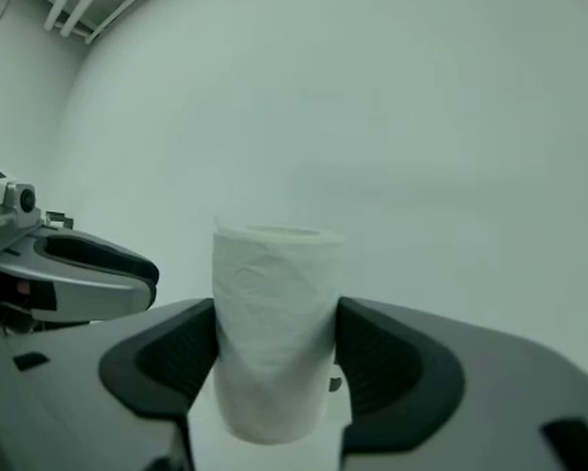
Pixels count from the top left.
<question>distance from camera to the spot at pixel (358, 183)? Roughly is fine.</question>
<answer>308 mm</answer>
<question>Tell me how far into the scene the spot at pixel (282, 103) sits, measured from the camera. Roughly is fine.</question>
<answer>341 mm</answer>
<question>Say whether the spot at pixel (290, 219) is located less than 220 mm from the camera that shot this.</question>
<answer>nope</answer>
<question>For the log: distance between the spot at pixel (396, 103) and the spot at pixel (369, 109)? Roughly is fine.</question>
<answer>45 mm</answer>
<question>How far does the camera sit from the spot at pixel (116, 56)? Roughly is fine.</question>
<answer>618 mm</answer>
